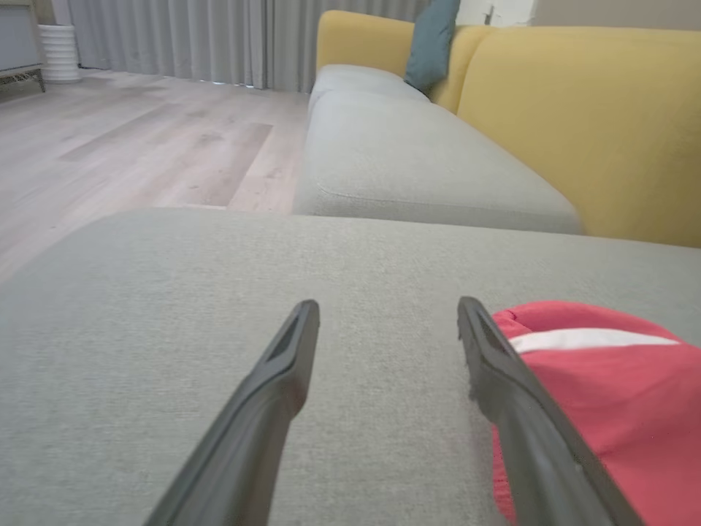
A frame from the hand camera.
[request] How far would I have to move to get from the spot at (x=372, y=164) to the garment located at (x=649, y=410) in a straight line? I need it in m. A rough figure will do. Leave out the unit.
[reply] 0.60
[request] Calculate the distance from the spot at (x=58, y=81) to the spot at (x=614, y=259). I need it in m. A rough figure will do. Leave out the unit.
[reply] 3.55
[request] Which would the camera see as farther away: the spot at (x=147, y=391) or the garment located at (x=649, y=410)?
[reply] spot at (x=147, y=391)
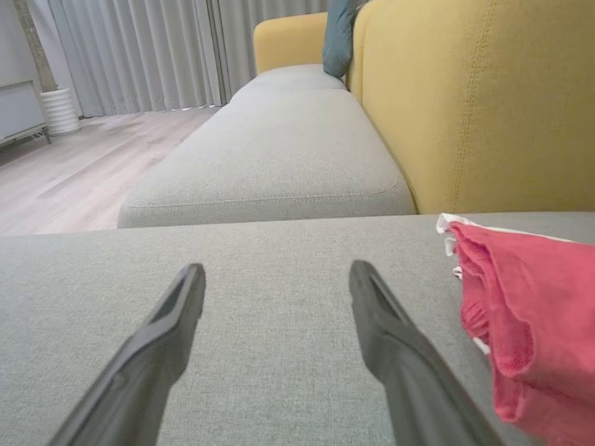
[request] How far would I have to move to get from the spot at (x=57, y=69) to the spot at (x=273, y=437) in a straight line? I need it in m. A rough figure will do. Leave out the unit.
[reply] 4.25
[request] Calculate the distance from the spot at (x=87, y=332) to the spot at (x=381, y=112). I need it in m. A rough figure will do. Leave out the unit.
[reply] 0.91
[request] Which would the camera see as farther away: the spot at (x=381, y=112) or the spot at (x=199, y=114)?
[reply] spot at (x=199, y=114)
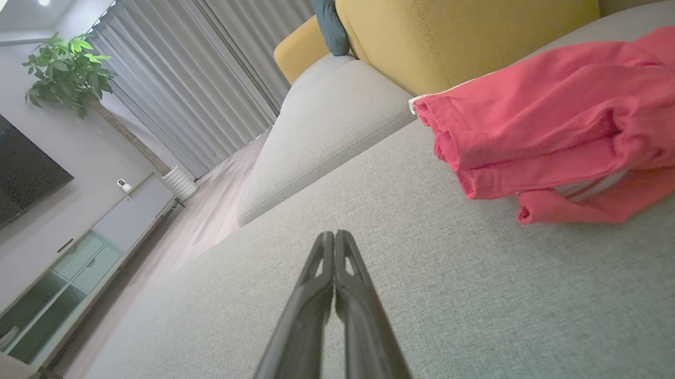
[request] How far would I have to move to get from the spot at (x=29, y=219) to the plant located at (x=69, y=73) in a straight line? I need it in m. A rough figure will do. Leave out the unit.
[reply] 1.56
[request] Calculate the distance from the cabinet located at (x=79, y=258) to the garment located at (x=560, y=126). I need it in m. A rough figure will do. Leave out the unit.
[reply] 2.71
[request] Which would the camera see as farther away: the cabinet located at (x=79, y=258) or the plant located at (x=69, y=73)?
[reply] plant
